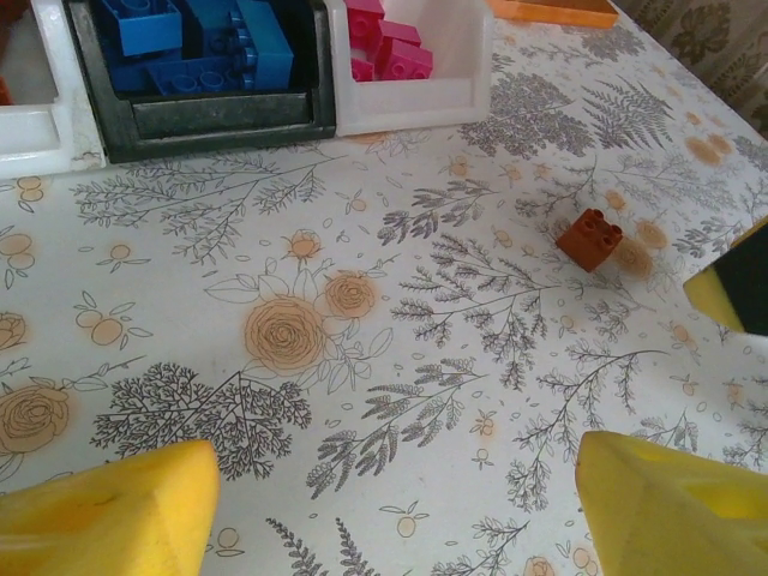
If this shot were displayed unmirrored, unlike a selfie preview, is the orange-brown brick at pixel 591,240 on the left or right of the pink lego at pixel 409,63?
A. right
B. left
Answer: A.
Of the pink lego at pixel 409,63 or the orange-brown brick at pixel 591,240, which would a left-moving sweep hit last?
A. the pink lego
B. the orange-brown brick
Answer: A.
